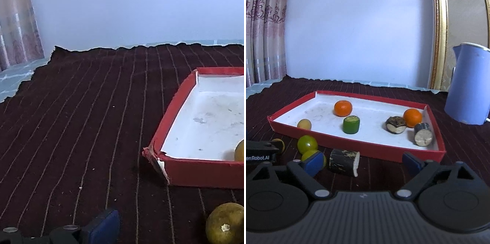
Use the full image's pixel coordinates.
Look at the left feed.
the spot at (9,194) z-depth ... 24.6 centimeters
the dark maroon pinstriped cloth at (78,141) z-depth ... 30.7 centimeters
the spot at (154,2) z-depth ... 90.1 centimeters
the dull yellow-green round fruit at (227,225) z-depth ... 14.1 centimeters
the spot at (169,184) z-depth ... 20.6 centimeters
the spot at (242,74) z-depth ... 32.1 centimeters
